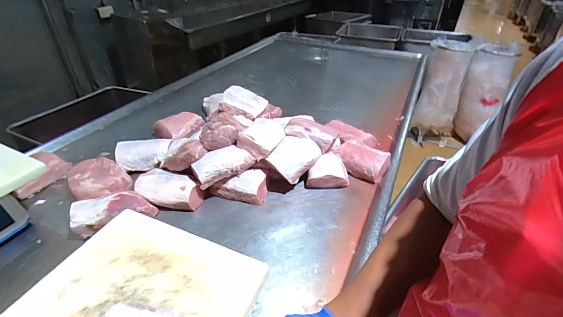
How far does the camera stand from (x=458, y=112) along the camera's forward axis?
2.52m

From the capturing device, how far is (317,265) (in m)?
0.67

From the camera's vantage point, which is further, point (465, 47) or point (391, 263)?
point (465, 47)

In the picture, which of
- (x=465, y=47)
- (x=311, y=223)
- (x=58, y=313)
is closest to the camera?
(x=58, y=313)

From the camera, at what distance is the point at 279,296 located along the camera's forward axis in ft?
2.01

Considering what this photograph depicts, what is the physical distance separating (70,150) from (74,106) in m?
0.96

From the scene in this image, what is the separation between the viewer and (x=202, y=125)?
3.837 ft

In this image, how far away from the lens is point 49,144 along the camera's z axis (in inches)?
43.24

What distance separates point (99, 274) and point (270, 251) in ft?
1.15

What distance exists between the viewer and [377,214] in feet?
2.56

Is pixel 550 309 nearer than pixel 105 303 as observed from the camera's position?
Yes

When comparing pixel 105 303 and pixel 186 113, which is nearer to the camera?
pixel 105 303

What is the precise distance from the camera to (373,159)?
3.023ft

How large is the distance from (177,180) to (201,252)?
1.312ft

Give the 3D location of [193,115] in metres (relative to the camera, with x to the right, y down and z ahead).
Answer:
(-0.350, -0.169, 1.184)

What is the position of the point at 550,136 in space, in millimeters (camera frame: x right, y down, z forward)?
(161, -13, 179)

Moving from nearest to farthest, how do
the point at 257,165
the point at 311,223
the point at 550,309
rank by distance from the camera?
the point at 550,309
the point at 311,223
the point at 257,165

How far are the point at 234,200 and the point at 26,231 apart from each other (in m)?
0.54

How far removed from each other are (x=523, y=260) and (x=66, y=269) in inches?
22.61

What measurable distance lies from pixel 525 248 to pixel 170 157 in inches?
31.76

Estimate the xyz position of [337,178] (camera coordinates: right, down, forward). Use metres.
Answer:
(0.163, 0.059, 0.866)

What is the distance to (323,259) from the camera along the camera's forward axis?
2.250 feet

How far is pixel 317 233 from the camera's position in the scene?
748mm
